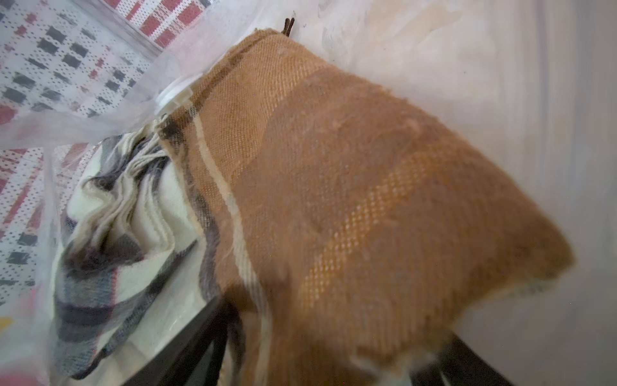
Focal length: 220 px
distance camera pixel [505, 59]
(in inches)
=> Pixel [505, 59] sits about 4.7 inches away.
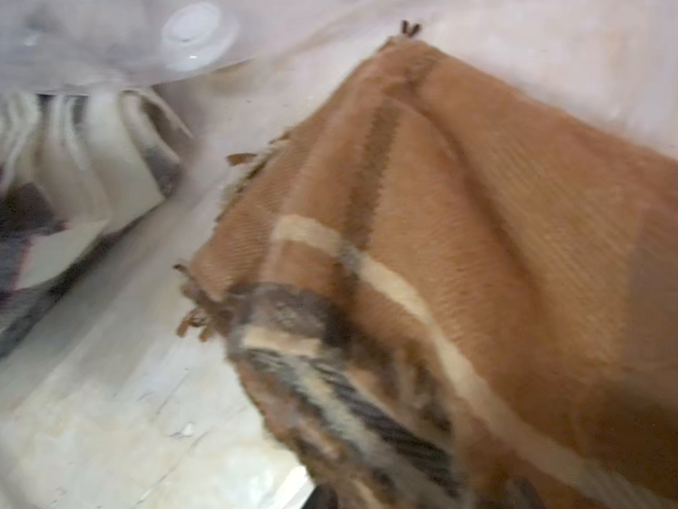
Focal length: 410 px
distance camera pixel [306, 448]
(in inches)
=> Pixel [306, 448] sits about 5.3 inches away.
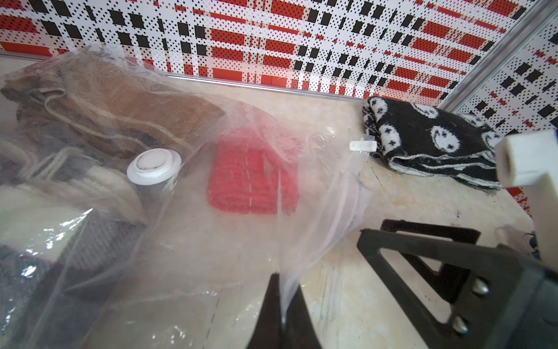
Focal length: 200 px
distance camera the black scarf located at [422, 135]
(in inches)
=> The black scarf located at [422, 135] sits about 15.6 inches away.
